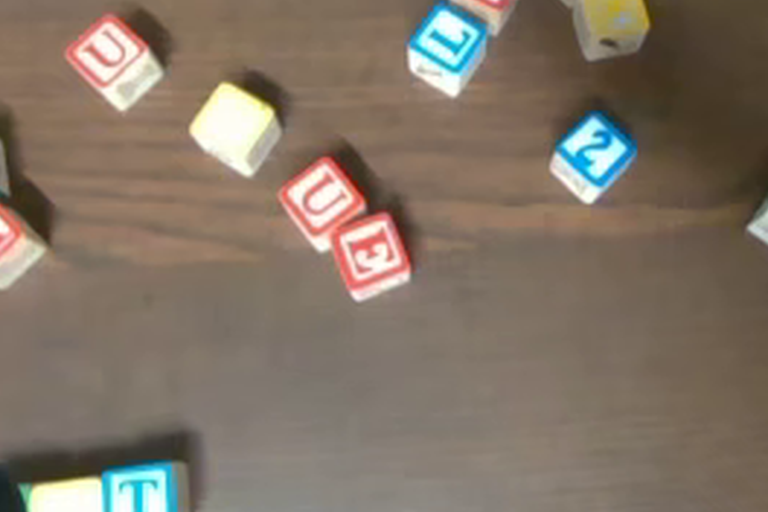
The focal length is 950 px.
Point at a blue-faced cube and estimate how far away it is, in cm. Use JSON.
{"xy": [449, 42], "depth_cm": 47.1}
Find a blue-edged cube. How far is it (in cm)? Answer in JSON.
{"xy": [592, 161], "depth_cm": 46.0}
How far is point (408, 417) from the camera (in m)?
0.451
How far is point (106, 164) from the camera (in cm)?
47.5
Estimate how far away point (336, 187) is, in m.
0.447
